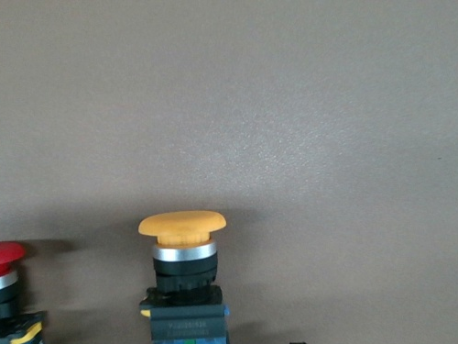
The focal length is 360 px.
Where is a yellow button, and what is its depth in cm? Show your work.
Location: (180, 228)
Opposite edges: (138, 228), (221, 228)
Size in pixels = 221 − 138 = 83 px
Physical size ≈ 3.6 cm
Depth = focal length × physical size / size in pixels = 360 × 3.6 / 83 = 15.6 cm
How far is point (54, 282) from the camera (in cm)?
17.9
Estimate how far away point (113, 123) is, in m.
0.17
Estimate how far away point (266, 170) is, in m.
0.18
